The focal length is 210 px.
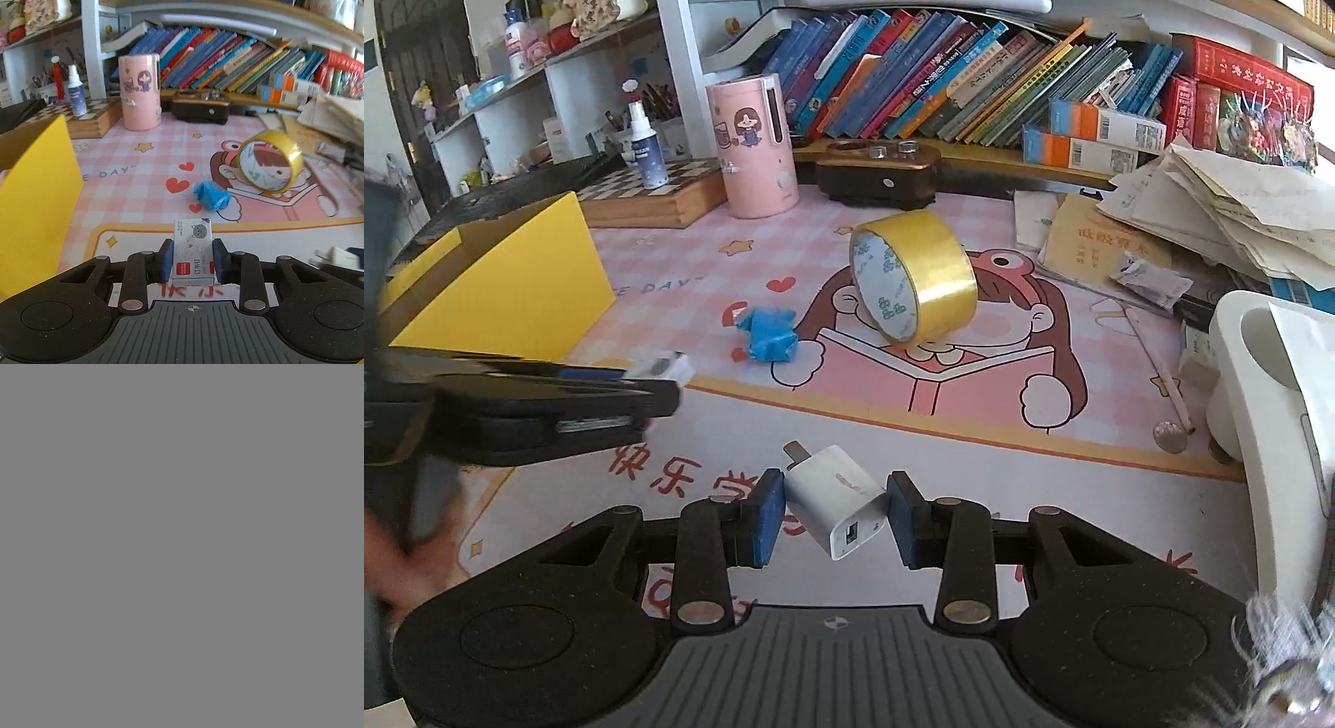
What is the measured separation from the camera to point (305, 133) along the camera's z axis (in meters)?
0.43

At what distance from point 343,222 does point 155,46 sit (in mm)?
592

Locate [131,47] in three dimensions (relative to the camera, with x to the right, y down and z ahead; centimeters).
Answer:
(-14.9, -38.2, 49.5)

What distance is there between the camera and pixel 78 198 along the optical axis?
27.5cm

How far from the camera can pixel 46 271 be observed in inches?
6.54

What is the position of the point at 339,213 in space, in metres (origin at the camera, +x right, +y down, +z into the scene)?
(0.238, 0.045, 0.249)

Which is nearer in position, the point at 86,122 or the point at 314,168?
the point at 314,168

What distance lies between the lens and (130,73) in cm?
35.7

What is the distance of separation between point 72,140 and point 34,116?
204 mm

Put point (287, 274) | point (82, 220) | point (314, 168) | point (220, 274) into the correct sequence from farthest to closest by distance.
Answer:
point (314, 168) > point (82, 220) > point (220, 274) > point (287, 274)

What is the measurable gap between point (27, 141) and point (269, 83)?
22.88 inches

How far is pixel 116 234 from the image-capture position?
231mm

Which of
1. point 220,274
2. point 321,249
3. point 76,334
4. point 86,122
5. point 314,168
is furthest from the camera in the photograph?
point 86,122

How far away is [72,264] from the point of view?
0.20 meters

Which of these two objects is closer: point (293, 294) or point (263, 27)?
point (293, 294)

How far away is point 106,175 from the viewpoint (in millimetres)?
319

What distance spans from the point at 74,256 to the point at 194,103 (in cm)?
37.6

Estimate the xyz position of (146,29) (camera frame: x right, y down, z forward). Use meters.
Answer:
(-0.101, -0.406, 0.440)

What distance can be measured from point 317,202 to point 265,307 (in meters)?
0.28

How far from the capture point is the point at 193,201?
0.898 ft

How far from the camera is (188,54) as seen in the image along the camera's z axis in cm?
49.6

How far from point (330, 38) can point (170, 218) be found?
826mm
